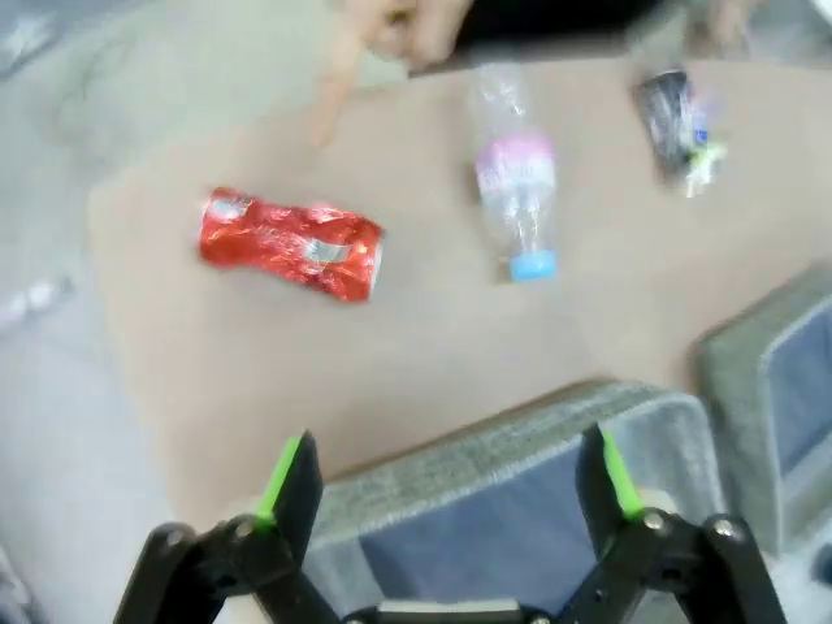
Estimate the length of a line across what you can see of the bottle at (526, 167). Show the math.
True span ≈ 5.5 cm
Opposite edges: (477, 175), (555, 164)
Span in pixels = √((555 − 477)² + (175 − 164)²) = 79 px
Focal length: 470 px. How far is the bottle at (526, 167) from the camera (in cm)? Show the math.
Distance = focal length × true span / span in pixels = 470 × 5.5 / 79 = 32.7 cm
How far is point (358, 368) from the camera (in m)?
0.33
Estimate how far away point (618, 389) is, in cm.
31.0
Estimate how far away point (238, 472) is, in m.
0.31
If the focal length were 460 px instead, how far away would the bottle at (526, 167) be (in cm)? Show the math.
Distance = focal length × true span / span in pixels = 460 × 5.5 / 79 = 32.0 cm
